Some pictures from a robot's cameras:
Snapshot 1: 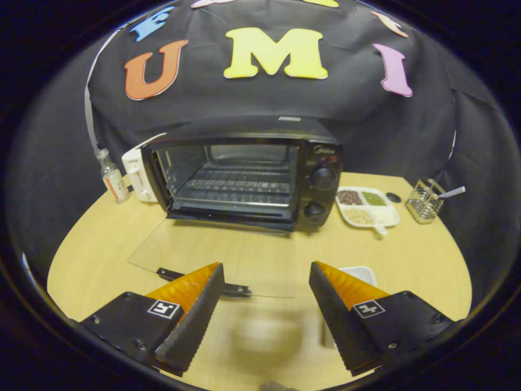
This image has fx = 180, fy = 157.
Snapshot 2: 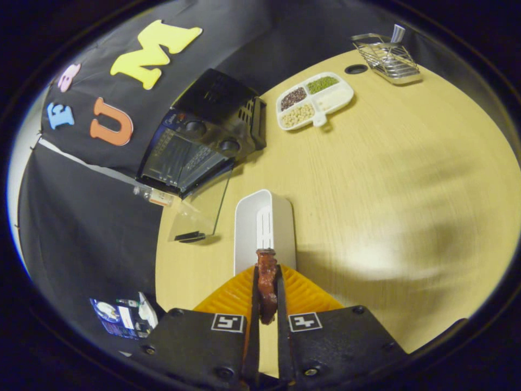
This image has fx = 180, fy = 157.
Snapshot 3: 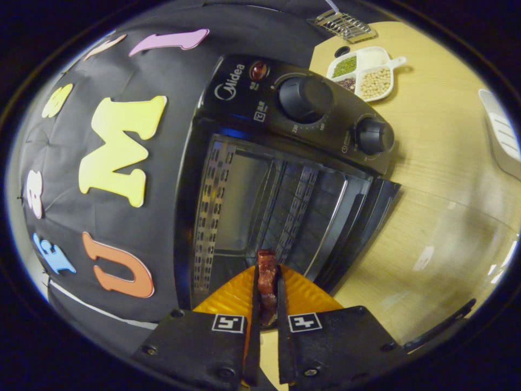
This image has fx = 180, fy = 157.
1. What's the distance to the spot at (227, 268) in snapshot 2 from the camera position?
Maybe 29.3cm.
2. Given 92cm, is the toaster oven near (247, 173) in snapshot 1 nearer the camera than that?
Yes
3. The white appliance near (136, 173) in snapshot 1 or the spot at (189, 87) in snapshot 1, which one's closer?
I'd say the white appliance near (136, 173) in snapshot 1.
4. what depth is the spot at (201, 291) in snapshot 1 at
The spot at (201, 291) in snapshot 1 sits about 9.6cm away.
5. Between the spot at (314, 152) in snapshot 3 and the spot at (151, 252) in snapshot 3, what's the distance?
The distance is about 56.1cm.
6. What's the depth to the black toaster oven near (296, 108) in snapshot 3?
About 9.4cm.
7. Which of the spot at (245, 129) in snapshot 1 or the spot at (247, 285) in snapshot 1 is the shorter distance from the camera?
That's the spot at (247, 285) in snapshot 1.
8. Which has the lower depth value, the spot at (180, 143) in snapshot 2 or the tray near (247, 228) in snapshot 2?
The tray near (247, 228) in snapshot 2 is in front.
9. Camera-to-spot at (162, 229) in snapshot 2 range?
It's about 81.2cm away.
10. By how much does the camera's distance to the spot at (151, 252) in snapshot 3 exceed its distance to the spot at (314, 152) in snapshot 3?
Something like 32.4cm.
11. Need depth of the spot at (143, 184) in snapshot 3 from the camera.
That's 42.2cm.
